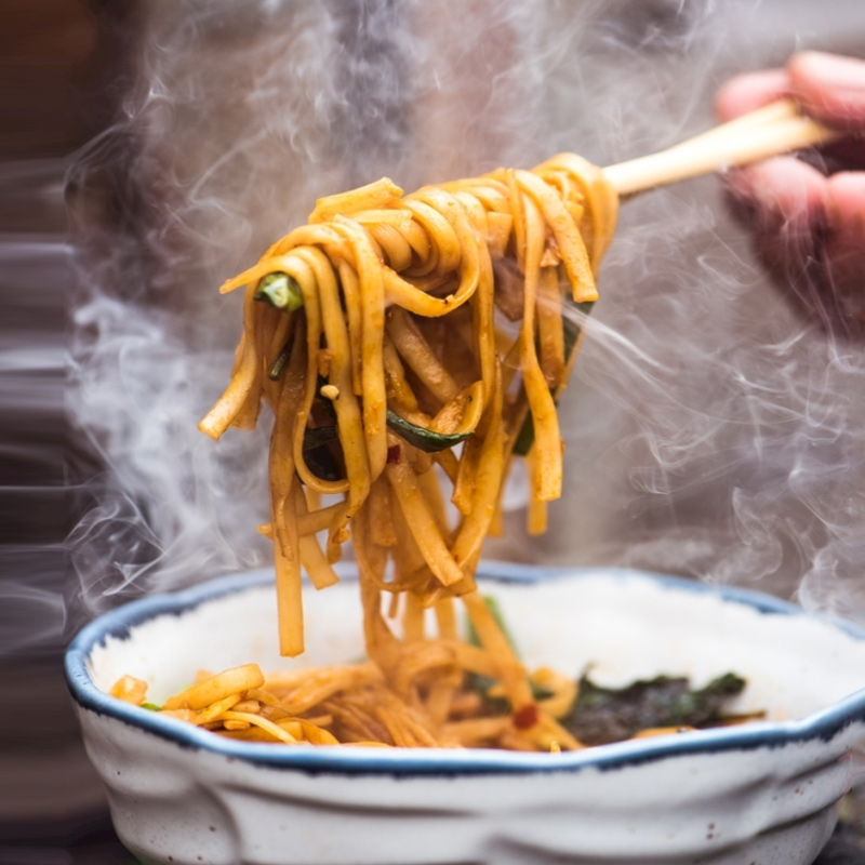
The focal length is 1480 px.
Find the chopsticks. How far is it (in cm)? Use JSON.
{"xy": [724, 147], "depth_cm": 34.4}
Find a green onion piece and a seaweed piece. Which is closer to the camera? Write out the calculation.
Green onion piece: pixel (424, 435), depth ≈ 31.4 cm
Seaweed piece: pixel (647, 707), depth ≈ 38.4 cm
Comparison: 31.4 < 38.4
Closer: green onion piece
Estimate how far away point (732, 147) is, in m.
0.345
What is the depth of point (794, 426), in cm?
40.3
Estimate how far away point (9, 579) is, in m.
0.349
